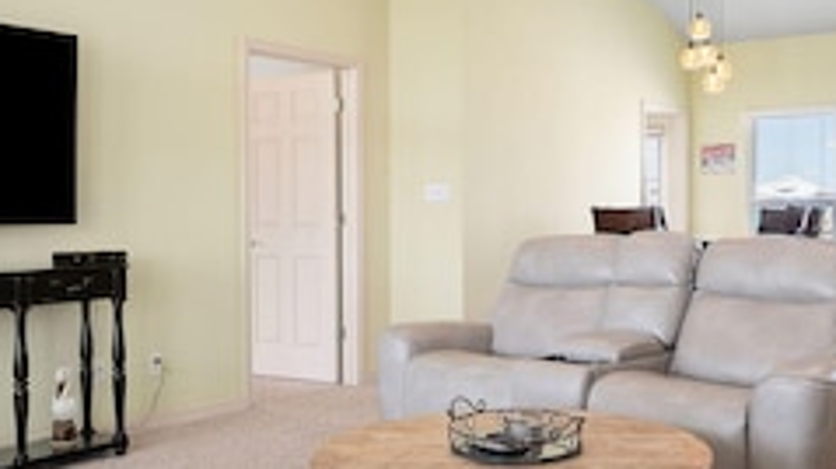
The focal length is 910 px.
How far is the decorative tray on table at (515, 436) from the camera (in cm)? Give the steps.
Edge pixels: (447, 429), (583, 442)
Actual size ≈ 36.4 cm
Size in the image = sqrt((583 - 447)^2 + (442 - 429)^2) = 137 px
Distance = focal length * actual size / size in the image = 910 * 36.4 / 137 = 241.8 cm
